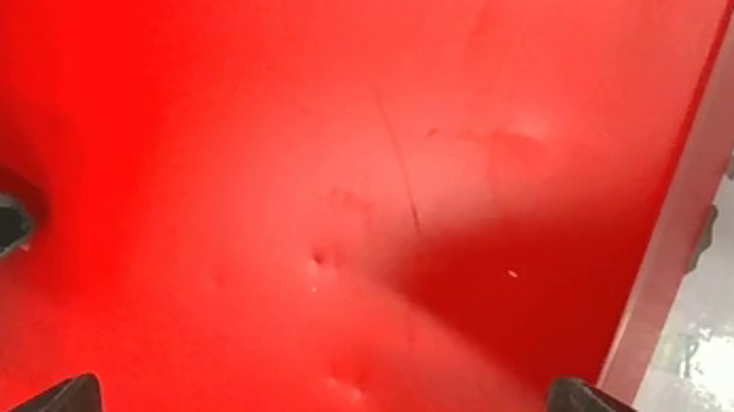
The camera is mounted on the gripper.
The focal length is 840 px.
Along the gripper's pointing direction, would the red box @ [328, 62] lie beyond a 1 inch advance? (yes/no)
yes

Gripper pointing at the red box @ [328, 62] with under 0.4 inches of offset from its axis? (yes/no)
no

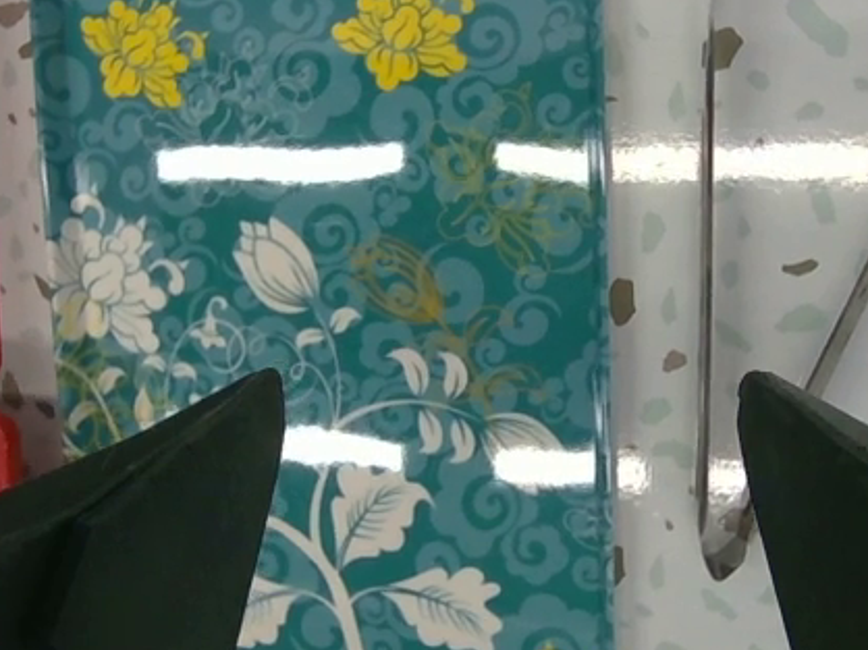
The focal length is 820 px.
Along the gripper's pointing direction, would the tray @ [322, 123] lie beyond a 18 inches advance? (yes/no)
no

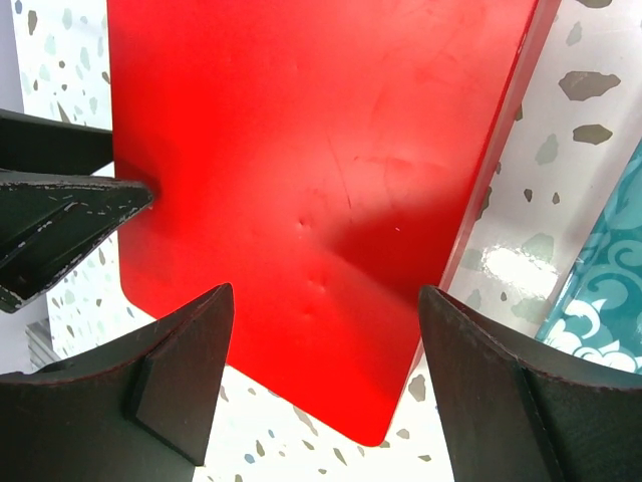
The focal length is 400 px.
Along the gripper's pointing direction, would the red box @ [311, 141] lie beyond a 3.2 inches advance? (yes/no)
no

